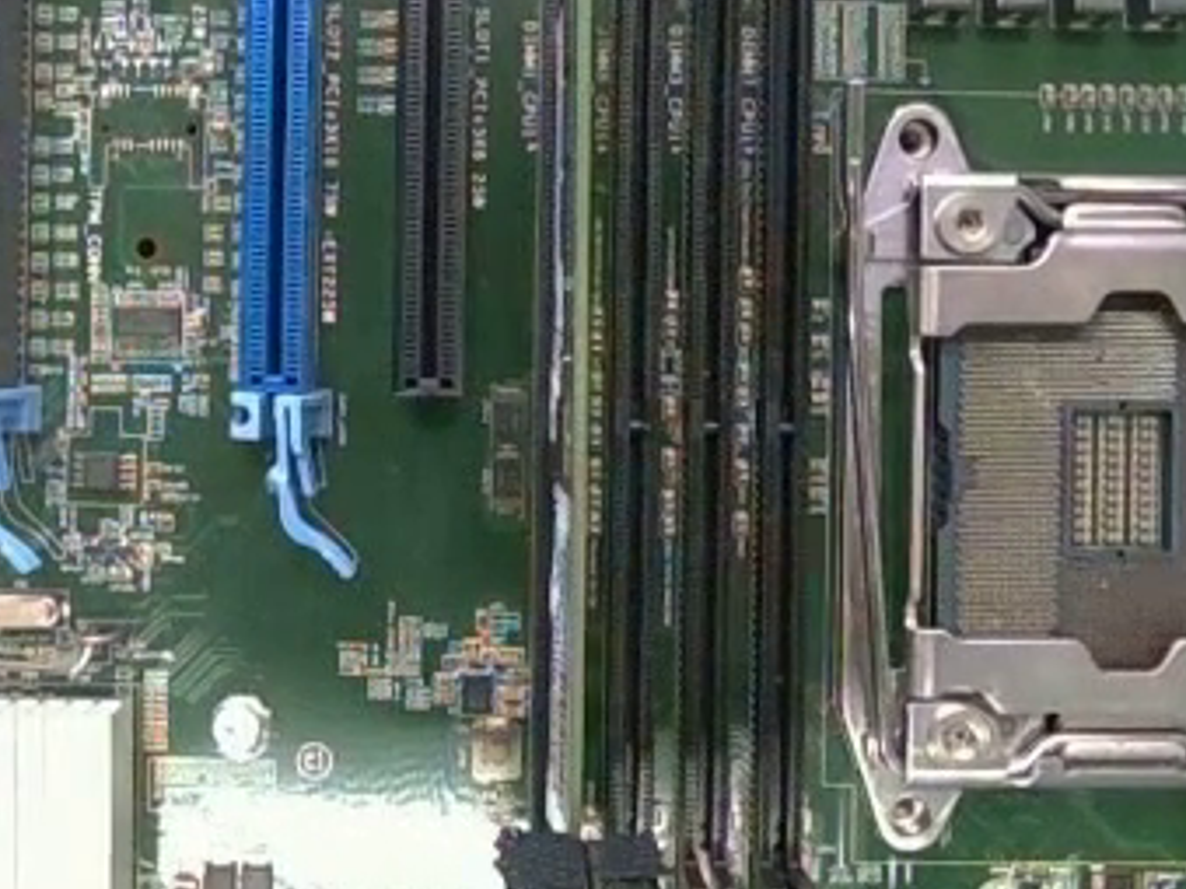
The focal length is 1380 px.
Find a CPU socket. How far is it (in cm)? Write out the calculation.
Position in the image: (1135, 481)
Opposite edges: (1135, 784), (1140, 178)
Apparent size = √((1140 - 1135)² + (784 - 178)²) = 606 px
True size ≈ 8.4 cm
Distance = focal length × true size / apparent size = 1380 × 8.4 / 606 = 19.1 cm
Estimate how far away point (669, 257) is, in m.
0.19
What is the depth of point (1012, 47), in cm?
19.4
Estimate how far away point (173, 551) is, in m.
0.19
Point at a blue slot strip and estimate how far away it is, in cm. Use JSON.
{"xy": [281, 404], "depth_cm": 18.2}
